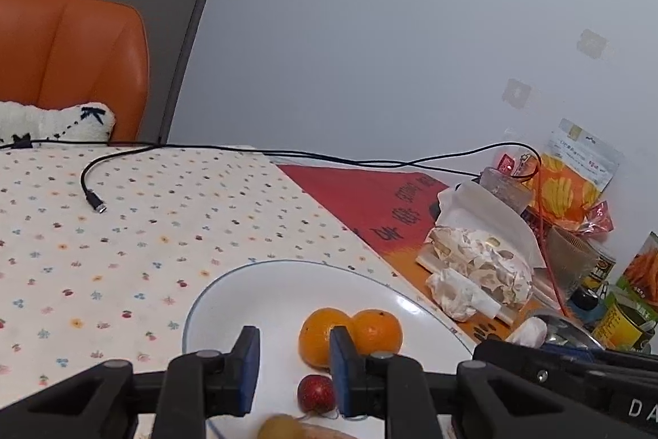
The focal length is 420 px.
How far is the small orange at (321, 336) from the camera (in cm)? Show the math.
Actual span ~ 4.0 cm
Opposite edges: (304, 360), (340, 311)
Span in the image = sqrt((340 - 304)**2 + (360 - 311)**2) = 61 px
Depth = focal length * actual span / span in the image = 420 * 4.0 / 61 = 27.5 cm
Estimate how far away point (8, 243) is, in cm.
26.9
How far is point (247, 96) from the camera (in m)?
1.397
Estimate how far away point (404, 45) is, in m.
0.947
